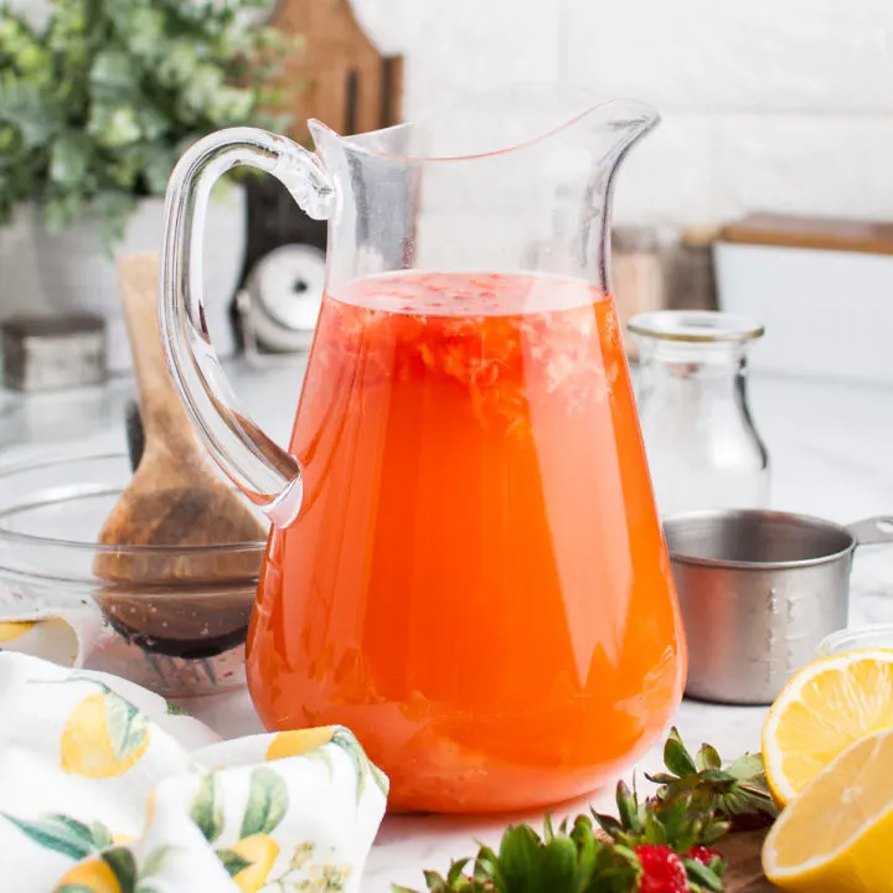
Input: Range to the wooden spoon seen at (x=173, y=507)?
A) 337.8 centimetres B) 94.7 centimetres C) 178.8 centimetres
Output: B
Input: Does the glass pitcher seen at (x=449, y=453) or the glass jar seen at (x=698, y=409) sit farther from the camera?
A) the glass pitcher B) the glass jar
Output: B
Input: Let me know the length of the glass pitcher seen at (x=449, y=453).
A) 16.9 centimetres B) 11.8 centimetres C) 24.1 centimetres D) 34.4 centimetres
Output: C
